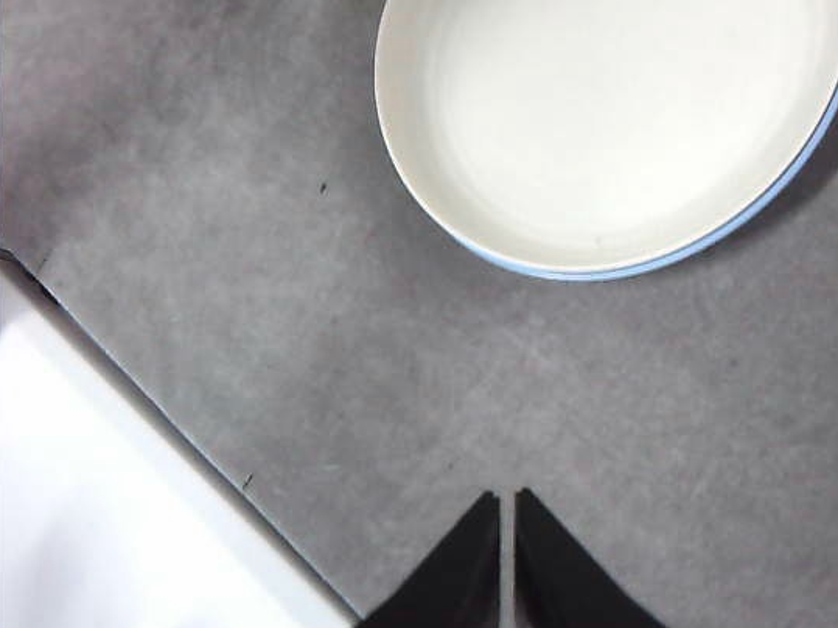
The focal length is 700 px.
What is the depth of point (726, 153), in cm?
29.3
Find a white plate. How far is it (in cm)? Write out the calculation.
Pixel: (590, 126)
Endpoints: (381, 126), (824, 126)
Size in the image = 824 − 381 = 443 px
Real size ≈ 19.5 cm
Depth = focal length × real size / size in the image = 700 × 19.5 / 443 = 30.8 cm
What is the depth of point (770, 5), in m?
0.295
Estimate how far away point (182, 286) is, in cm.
40.3
